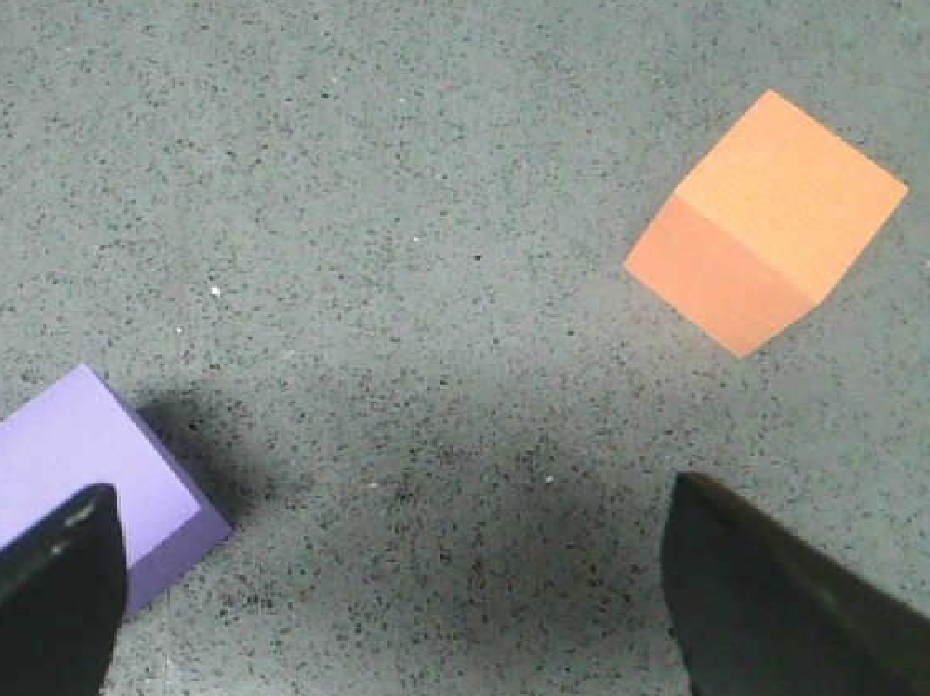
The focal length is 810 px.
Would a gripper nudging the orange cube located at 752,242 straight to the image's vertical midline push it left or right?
left

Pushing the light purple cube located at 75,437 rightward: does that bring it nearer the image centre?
yes

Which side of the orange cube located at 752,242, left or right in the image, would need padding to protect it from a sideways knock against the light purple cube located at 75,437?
left

